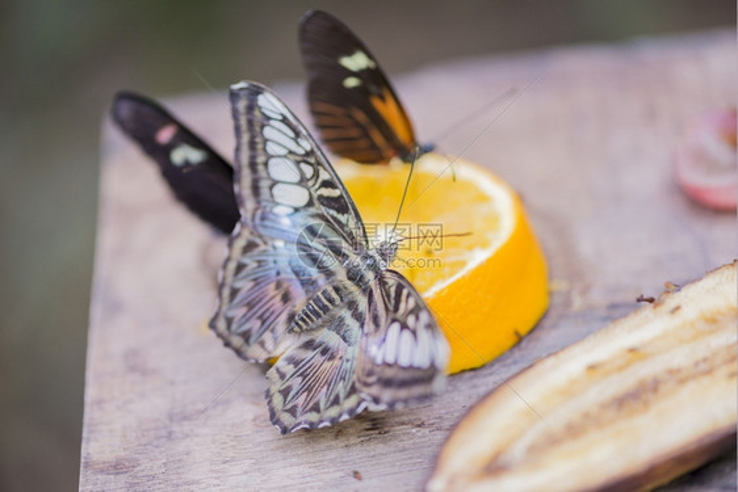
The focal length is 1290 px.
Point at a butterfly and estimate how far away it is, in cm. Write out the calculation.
Position in the image: (315, 282)
Edge pixels: (234, 85), (368, 408)
Apparent span = √((368 − 234)² + (408 − 85)²) = 350 px
Physical span ≈ 7.9 cm
Depth = focal length × physical span ÷ apparent span = 1290 × 7.9 ÷ 350 = 29.1 cm
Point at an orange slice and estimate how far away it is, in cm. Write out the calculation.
Position in the image: (457, 251)
Edge pixels: (391, 164), (523, 335)
Apparent span = √((523 − 391)² + (335 − 164)²) = 216 px
Physical span ≈ 5.1 cm
Depth = focal length × physical span ÷ apparent span = 1290 × 5.1 ÷ 216 = 30.5 cm
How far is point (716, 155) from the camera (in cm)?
34.3
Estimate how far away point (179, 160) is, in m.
0.312
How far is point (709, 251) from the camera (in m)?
0.324
